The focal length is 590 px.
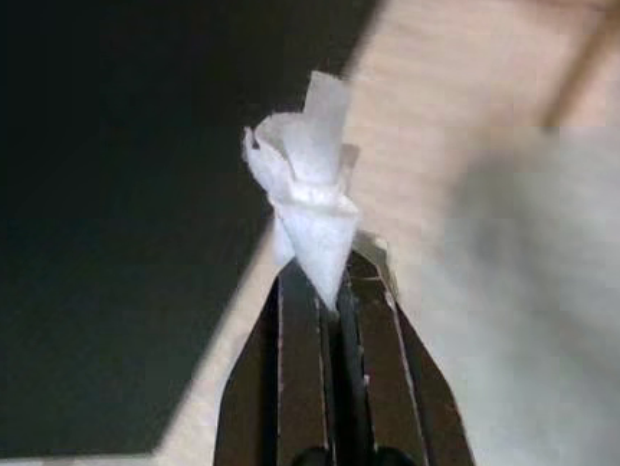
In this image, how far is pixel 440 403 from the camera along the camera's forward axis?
75mm

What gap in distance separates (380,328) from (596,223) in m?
0.84

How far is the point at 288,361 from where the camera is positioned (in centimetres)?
7.7

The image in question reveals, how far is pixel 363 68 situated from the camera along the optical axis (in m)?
0.99

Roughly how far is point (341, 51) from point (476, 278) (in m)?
0.39

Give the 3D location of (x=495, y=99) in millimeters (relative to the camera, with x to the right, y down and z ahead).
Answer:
(281, -204, 896)

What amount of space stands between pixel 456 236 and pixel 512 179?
11.6 cm

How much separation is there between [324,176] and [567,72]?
0.89 metres

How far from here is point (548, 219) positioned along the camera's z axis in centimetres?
83.8

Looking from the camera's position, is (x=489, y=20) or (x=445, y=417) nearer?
(x=445, y=417)

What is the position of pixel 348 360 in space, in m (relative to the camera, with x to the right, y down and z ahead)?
(0.005, 0.017, 0.081)

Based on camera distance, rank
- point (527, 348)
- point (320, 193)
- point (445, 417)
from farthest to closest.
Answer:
point (527, 348), point (320, 193), point (445, 417)

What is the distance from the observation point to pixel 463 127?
0.90 m

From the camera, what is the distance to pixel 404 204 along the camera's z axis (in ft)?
2.93

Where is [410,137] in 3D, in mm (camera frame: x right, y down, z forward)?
(156, -151, 924)

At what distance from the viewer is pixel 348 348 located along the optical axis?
8.1 cm

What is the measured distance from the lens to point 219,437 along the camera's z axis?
71mm

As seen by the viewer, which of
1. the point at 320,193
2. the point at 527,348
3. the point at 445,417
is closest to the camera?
the point at 445,417

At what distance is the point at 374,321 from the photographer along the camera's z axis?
8.2 centimetres

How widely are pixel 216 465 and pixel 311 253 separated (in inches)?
1.32

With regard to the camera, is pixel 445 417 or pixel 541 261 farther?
pixel 541 261

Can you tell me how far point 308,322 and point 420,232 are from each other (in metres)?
0.82

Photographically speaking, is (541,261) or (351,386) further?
(541,261)
